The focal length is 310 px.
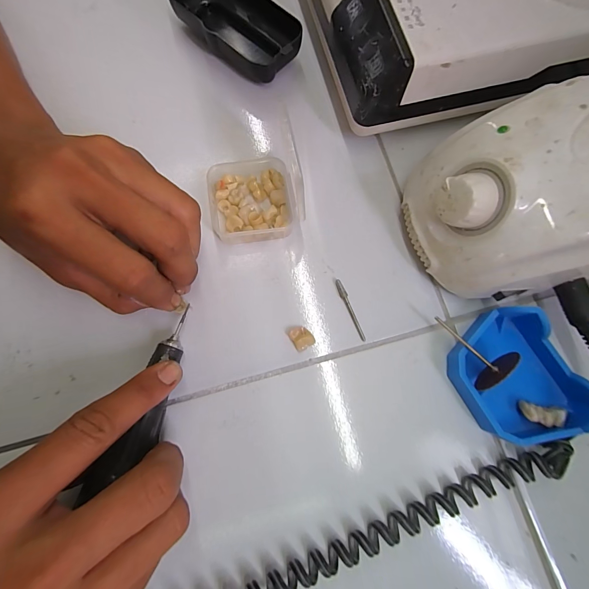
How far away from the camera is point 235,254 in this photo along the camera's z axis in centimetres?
22.0

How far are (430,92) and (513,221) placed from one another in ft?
0.330

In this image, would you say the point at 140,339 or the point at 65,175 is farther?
the point at 140,339

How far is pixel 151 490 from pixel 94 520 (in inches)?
0.81

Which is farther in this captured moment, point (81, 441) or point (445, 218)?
point (445, 218)

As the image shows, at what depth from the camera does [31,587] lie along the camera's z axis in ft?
0.340

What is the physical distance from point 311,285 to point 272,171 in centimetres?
8.7

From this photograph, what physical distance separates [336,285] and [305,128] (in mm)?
125

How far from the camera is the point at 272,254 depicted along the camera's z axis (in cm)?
22.0

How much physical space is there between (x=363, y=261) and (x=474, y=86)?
0.130 m

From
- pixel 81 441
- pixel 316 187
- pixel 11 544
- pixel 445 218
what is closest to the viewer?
pixel 11 544

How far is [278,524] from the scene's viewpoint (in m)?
0.184

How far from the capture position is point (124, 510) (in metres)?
0.126

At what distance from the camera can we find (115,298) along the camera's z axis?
0.187m

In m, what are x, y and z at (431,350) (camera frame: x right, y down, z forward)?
(0.090, 0.037, 0.207)

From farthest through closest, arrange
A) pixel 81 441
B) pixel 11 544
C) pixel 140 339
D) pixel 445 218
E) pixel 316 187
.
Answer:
pixel 316 187
pixel 140 339
pixel 445 218
pixel 81 441
pixel 11 544

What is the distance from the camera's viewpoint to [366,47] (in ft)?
0.621

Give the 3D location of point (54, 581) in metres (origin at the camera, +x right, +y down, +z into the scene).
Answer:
(-0.082, 0.098, 0.108)

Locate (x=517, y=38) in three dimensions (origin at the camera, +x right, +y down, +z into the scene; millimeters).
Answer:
(127, -146, 179)

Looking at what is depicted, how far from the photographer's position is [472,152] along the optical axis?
0.171 meters

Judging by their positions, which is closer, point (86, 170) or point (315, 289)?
point (86, 170)

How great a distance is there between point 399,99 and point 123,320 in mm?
227

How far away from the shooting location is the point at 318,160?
23.5 cm
